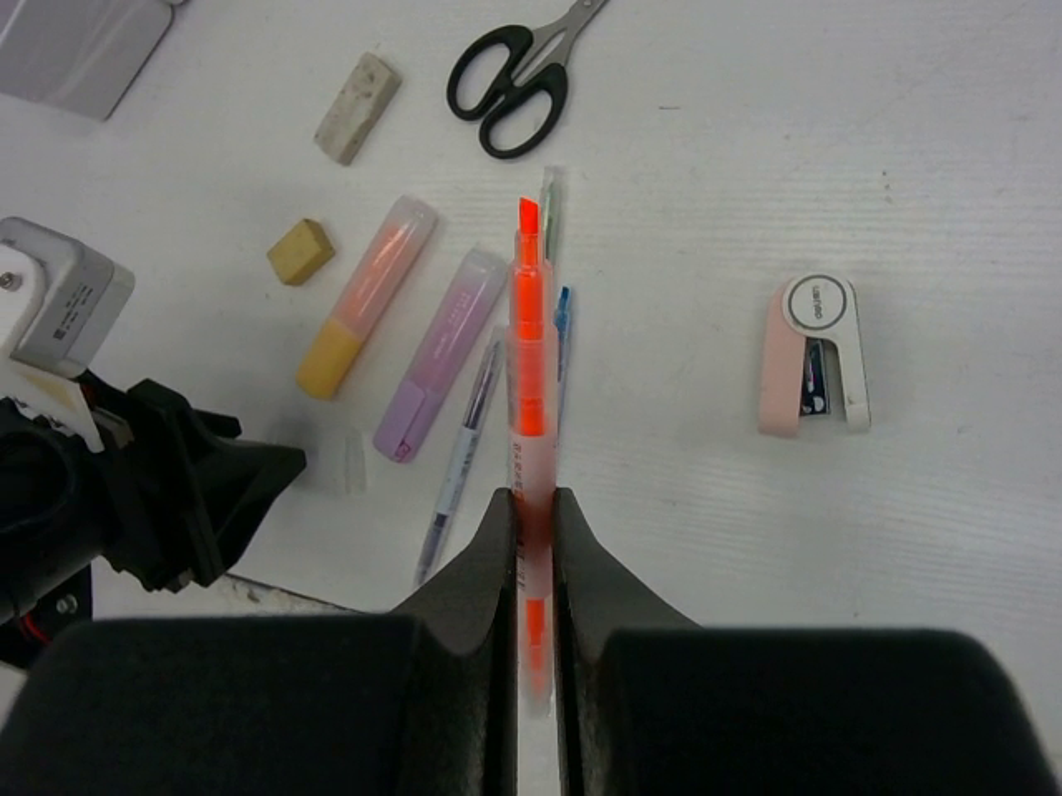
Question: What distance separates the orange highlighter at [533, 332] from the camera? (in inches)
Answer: The camera is 4.6 in from the orange highlighter at [533, 332].

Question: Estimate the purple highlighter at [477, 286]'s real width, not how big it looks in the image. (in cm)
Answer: Best guess: 2.3 cm.

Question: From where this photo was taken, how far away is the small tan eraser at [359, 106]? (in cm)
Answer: Around 33.0 cm.

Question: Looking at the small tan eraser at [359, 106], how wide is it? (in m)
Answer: Approximately 0.024 m.

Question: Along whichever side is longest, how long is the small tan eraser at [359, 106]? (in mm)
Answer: Estimated 55 mm.

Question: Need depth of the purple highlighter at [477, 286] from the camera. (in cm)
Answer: The camera is 31.8 cm from the purple highlighter at [477, 286].

